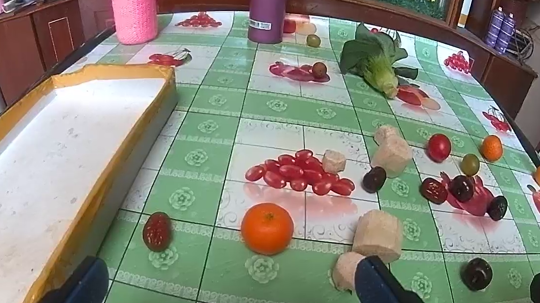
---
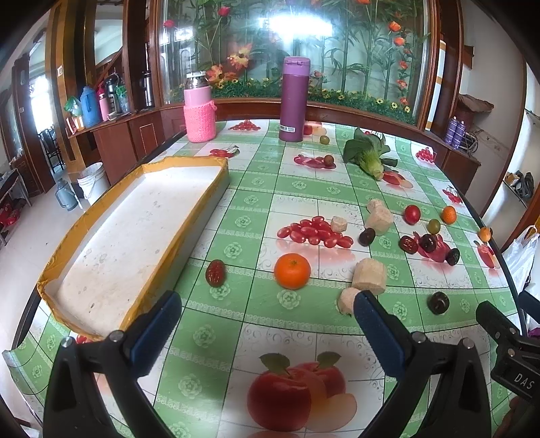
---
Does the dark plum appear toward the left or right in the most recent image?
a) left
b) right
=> b
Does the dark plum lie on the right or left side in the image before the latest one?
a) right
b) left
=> a
